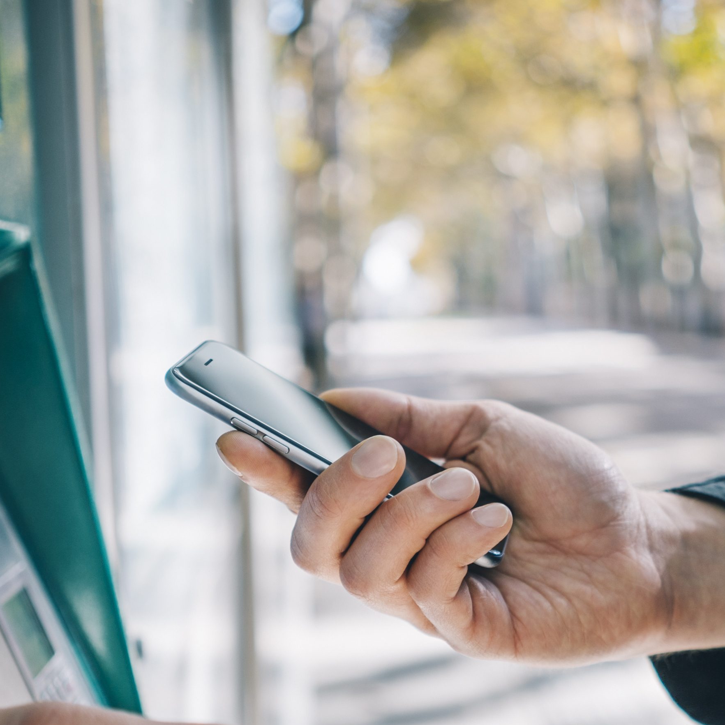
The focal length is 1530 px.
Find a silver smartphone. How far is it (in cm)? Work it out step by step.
Pixel: (288, 418)
Endpoints: (180, 363), (508, 537)
Size in pixels = √((508 - 180)² + (537 - 363)²) = 371 px
Physical size ≈ 11.7 cm
Distance from the camera = focal length × physical size / size in pixels = 1530 × 11.7 / 371 = 48.3 cm
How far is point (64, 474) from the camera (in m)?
0.449
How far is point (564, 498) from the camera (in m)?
0.558
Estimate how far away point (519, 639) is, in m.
0.547
